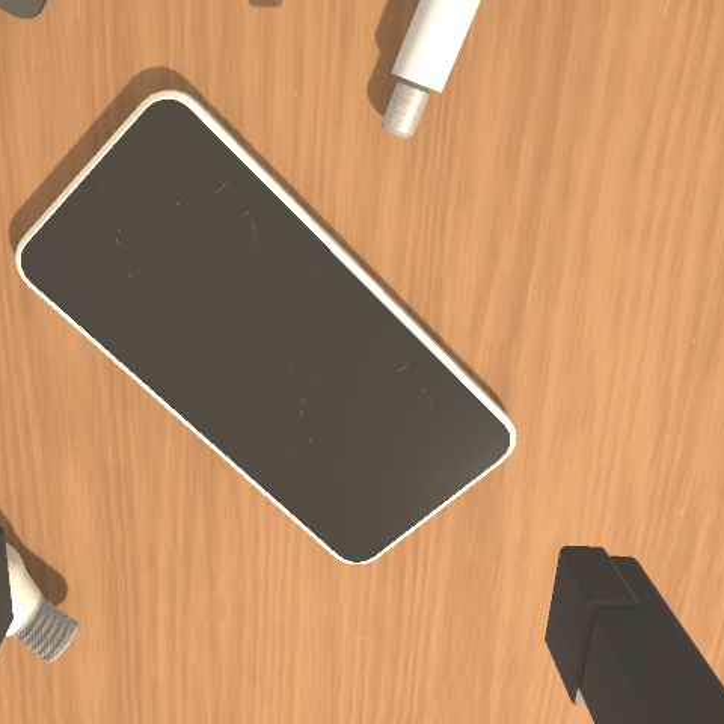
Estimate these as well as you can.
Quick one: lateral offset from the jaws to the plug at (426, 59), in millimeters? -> Looks like 35 millimeters to the right.
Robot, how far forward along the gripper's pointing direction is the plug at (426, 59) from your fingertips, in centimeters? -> 10.0 centimeters in the pointing direction.
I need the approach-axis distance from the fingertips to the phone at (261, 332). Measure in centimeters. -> 10.9 centimeters ahead.
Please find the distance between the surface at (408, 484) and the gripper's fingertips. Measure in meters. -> Something like 0.123 meters.
